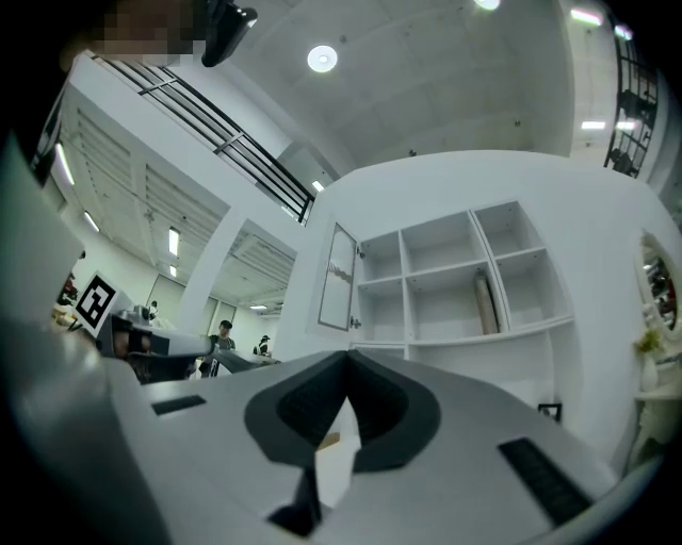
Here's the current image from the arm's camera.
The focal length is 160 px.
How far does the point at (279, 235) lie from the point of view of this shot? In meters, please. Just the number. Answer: 1.897
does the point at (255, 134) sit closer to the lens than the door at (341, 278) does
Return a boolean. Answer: false
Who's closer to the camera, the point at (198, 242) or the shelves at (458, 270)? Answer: shelves at (458, 270)
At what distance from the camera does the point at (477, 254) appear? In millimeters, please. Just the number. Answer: 705
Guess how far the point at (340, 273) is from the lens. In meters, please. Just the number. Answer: 0.830
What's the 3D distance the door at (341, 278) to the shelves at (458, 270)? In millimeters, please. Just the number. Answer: 574
